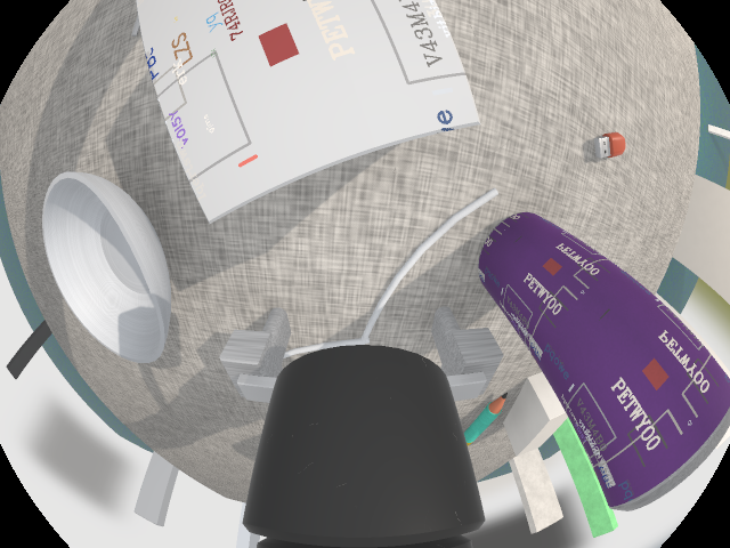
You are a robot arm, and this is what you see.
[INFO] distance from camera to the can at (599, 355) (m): 0.045
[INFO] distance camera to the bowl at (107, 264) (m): 0.111
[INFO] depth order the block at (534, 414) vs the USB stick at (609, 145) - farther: block
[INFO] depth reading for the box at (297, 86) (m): 0.040
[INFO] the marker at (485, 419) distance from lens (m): 0.204
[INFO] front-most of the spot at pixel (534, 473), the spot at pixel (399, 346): spot at pixel (399, 346)
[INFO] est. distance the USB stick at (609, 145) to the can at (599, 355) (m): 0.134
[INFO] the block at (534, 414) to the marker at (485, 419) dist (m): 0.051
